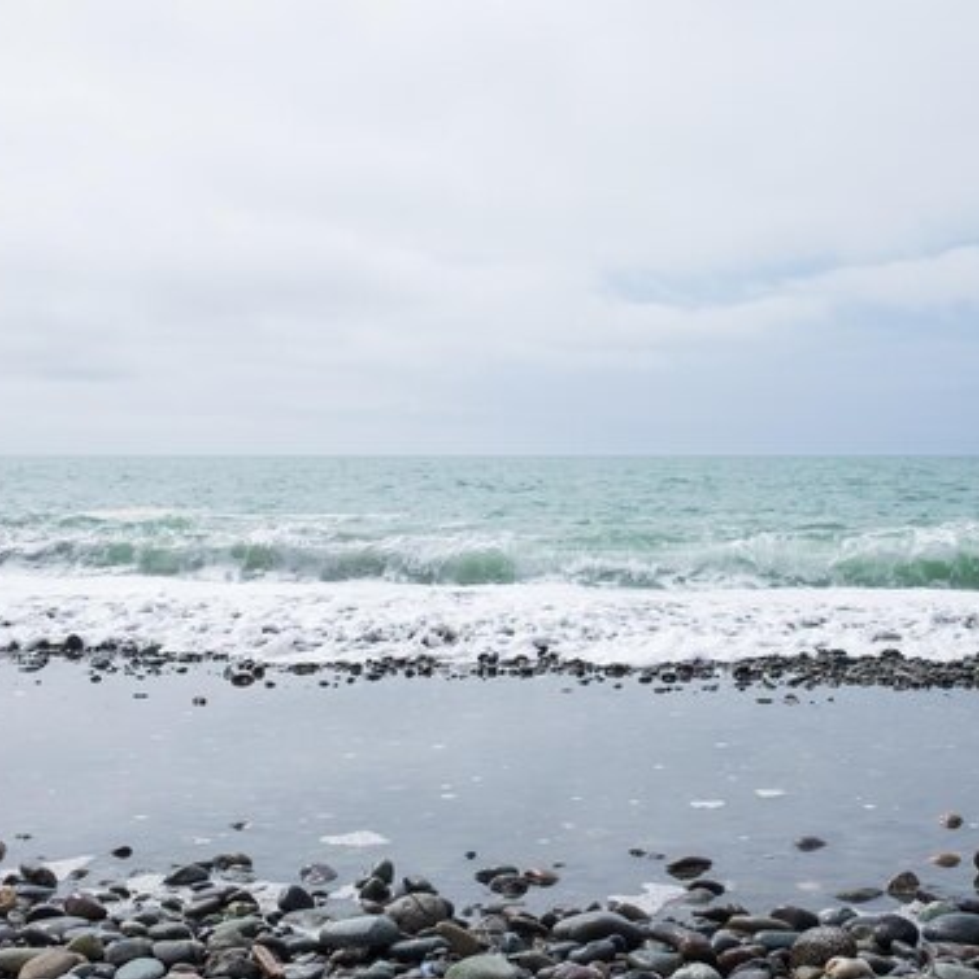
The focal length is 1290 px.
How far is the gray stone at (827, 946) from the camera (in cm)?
503.9
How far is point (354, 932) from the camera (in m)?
5.16
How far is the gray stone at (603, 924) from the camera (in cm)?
526.6
